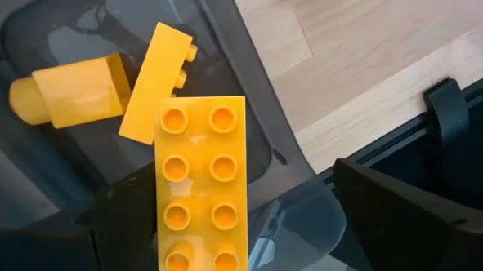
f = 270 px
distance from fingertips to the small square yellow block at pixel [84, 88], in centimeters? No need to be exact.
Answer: Estimated at 10 cm.
